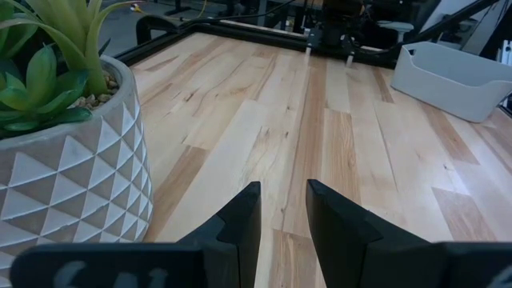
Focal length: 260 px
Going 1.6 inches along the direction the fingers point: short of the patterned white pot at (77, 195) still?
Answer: No.
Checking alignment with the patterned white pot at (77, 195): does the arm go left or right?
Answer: Left.
